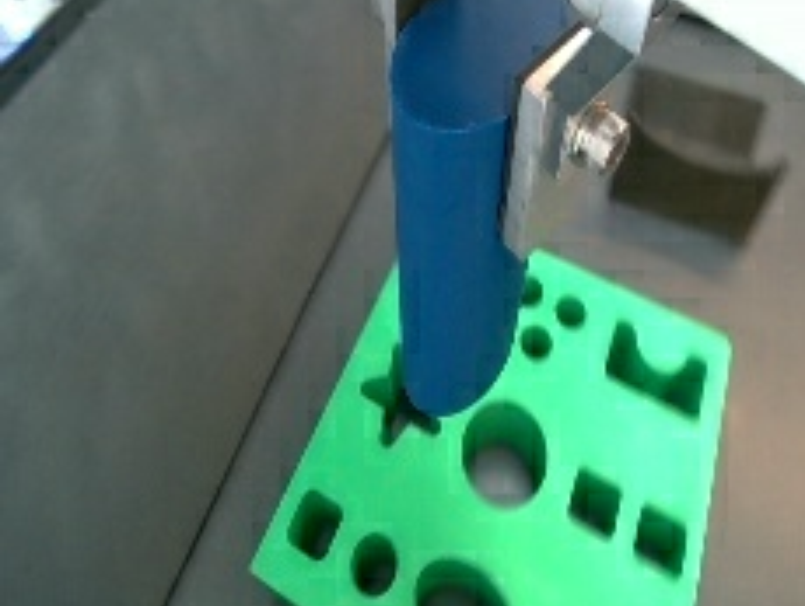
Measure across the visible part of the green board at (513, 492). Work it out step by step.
True size ≈ 22.7 cm
Opposite edges: (330, 405), (697, 579)
Size in the image = √((697 − 330)² + (579 − 405)²) = 406 px
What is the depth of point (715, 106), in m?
0.503
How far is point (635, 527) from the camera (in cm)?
31.5
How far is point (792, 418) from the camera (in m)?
0.395
